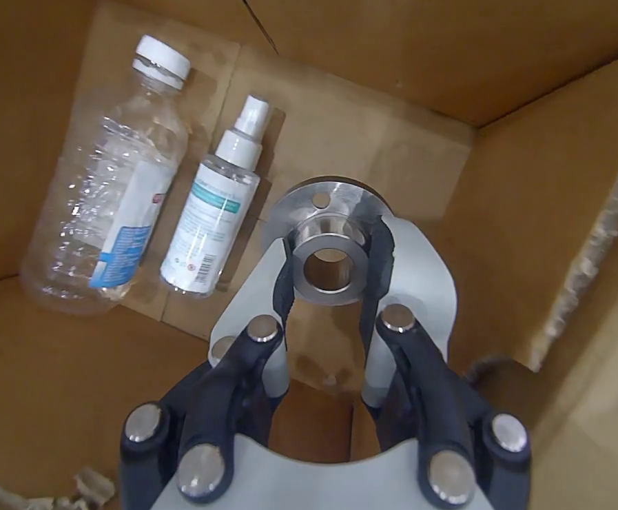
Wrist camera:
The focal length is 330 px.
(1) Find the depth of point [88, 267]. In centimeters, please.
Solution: That's 22.8 centimeters.
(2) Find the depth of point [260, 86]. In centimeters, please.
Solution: That's 22.6 centimeters.
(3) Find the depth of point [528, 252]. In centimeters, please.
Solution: That's 10.2 centimeters.
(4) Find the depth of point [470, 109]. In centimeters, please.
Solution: That's 17.1 centimeters.
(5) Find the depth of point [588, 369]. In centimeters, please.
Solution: That's 7.1 centimeters.
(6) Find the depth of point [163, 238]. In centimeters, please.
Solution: That's 26.2 centimeters.
